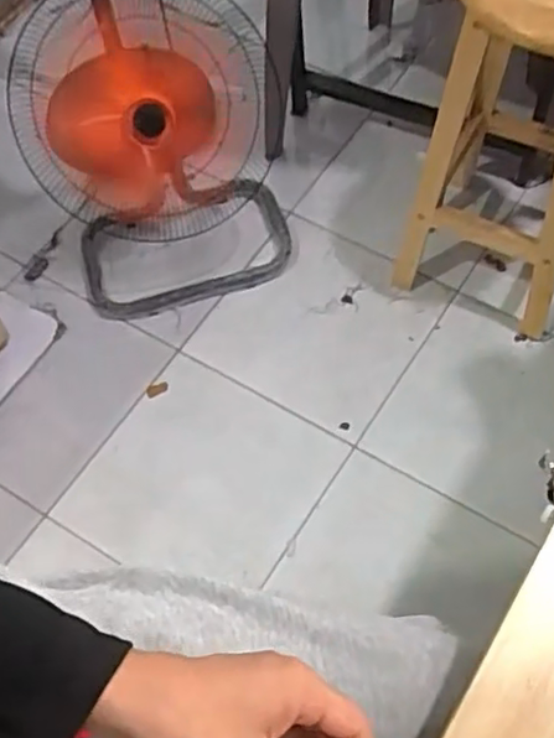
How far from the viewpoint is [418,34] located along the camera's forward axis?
2.253 m

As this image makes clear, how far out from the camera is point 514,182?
5.616ft

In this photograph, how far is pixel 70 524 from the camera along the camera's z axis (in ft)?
4.612

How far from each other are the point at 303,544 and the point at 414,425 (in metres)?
0.307

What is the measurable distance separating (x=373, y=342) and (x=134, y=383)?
48.7 centimetres

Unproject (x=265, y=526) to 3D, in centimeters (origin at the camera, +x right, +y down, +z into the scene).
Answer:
(-2.0, 28.6, 137.9)

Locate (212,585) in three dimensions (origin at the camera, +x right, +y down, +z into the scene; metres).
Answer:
(-0.046, 0.155, 0.545)

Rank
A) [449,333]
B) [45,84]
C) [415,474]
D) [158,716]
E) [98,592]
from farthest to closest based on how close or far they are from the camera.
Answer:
[45,84] → [449,333] → [415,474] → [98,592] → [158,716]

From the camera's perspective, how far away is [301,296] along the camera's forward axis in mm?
1635

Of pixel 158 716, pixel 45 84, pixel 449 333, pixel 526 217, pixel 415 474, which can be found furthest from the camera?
pixel 45 84

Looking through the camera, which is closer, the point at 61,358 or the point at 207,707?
the point at 207,707

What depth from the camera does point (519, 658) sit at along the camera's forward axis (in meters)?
0.454

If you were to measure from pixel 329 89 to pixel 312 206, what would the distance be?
364 mm

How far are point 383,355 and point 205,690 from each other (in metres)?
1.212

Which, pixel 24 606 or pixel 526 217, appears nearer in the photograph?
pixel 24 606

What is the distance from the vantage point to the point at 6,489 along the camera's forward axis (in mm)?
1446

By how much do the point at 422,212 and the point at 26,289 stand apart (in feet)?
2.789

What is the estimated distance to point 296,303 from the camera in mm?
1628

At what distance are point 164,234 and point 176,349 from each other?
244mm

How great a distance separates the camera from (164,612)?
1.699 ft

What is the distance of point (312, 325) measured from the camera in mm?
1605

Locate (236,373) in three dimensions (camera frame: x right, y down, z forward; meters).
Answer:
(-0.081, 0.011, 1.556)
